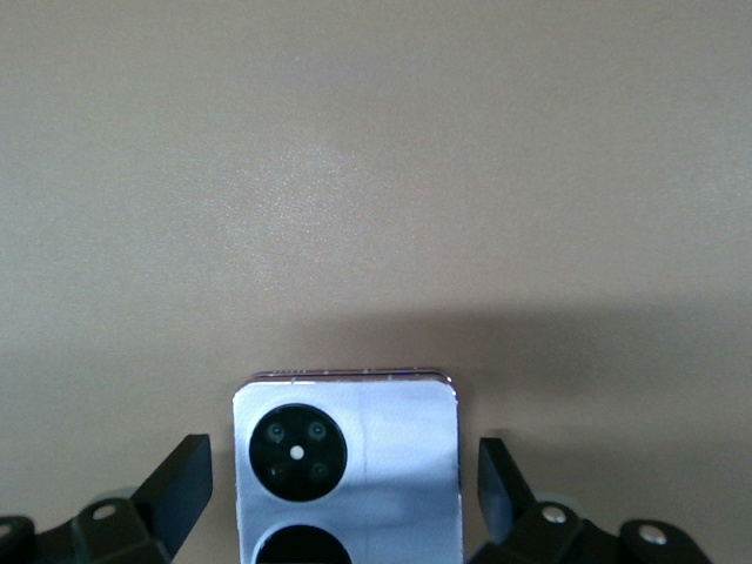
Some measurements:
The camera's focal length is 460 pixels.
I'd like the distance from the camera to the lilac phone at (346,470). ~14.7 cm
